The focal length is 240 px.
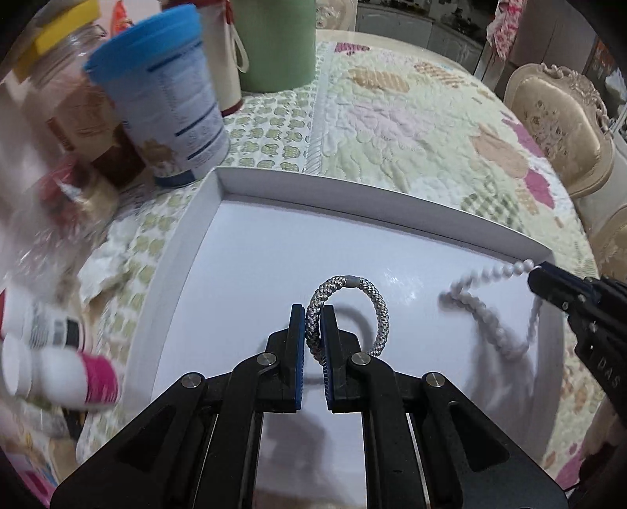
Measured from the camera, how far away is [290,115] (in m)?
0.267

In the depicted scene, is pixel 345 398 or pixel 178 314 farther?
pixel 178 314

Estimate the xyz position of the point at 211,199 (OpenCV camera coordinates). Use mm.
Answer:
(-87, -47, 191)

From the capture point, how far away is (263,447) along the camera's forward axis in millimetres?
123

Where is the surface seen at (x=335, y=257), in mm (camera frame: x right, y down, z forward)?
(17, 2, 183)

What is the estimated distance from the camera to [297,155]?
0.234 m

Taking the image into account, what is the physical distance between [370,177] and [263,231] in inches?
4.51

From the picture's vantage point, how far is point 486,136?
277 mm

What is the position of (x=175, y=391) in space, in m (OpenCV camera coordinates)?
(-0.044, 0.044, 0.059)

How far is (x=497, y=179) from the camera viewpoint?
23.4cm

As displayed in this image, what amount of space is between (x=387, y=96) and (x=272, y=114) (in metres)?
0.181

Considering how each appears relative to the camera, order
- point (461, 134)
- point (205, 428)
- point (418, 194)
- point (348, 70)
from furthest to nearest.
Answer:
point (348, 70) → point (461, 134) → point (418, 194) → point (205, 428)

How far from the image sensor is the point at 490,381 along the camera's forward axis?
13.7 centimetres

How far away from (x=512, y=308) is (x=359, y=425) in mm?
169

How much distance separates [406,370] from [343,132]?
247 mm

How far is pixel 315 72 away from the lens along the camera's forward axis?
1.100 ft

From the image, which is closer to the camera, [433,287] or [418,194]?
[433,287]

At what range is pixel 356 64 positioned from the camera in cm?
36.1

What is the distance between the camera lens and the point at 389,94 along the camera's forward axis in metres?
0.304

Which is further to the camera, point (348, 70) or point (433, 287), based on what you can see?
point (348, 70)

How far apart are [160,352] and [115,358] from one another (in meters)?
0.055

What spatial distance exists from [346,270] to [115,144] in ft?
0.938

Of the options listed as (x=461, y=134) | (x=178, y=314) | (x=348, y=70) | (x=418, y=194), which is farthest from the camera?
(x=348, y=70)
